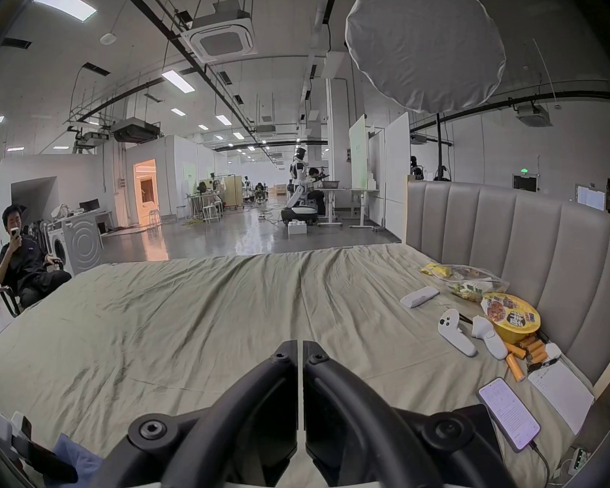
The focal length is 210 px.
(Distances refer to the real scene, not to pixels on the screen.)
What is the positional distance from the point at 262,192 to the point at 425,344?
670.5 centimetres

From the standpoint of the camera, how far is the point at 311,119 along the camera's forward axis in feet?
20.73

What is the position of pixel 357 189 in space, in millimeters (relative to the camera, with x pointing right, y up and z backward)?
(979, 1004, -3746)

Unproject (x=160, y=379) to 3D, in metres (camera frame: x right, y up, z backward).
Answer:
(-0.282, -0.261, -0.289)

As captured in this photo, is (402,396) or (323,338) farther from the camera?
(323,338)

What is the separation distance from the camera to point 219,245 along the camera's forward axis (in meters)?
3.20

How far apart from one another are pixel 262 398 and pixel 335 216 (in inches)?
182.55

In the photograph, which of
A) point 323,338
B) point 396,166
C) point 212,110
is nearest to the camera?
point 323,338

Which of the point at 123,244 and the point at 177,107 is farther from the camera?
the point at 177,107

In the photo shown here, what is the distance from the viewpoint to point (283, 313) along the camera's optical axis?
1.759 ft

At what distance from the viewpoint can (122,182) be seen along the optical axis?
5127 millimetres

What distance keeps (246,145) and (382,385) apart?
7.44 meters

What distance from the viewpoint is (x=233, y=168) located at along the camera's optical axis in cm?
669.3

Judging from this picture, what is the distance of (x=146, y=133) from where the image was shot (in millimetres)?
4846

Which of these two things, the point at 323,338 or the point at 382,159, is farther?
the point at 382,159

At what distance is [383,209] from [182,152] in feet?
20.98

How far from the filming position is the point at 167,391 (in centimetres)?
26.6

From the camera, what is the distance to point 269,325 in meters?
0.49

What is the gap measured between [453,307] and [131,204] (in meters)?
8.12

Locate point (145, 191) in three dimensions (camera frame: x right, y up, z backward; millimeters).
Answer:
(-5473, 1883, -5758)

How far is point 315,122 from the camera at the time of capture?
6.37 m

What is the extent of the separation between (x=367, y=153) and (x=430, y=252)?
3.16 metres

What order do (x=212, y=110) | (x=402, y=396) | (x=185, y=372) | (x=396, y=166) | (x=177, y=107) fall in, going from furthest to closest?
(x=212, y=110)
(x=177, y=107)
(x=396, y=166)
(x=185, y=372)
(x=402, y=396)
